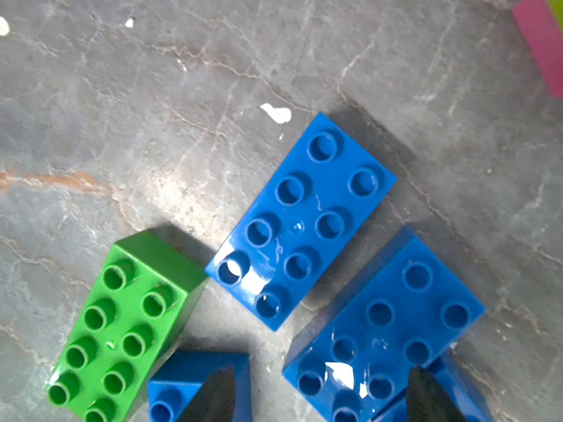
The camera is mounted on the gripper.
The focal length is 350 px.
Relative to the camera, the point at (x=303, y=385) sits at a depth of 120 millimetres.
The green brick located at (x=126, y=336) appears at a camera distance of 132 millimetres.
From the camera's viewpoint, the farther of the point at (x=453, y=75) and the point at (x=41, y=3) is the point at (x=41, y=3).
